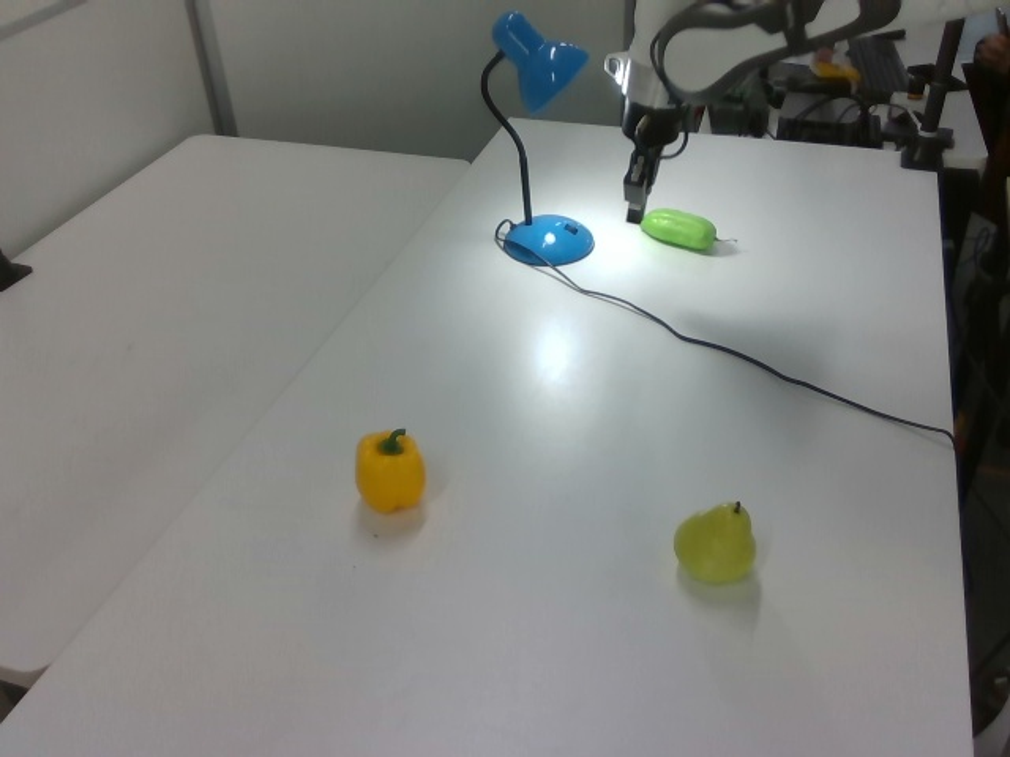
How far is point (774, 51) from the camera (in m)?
1.00
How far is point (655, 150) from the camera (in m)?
1.28
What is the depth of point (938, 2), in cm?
93.7
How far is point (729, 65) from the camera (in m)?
1.03
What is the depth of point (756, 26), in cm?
99.6
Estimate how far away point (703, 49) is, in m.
1.03
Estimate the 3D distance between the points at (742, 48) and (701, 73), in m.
0.05
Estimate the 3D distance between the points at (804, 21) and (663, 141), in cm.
28.6
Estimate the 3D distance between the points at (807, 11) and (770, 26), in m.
0.04
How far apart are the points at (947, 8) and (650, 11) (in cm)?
32.9
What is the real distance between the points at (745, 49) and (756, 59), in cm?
1.5
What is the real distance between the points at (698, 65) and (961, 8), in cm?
25.8
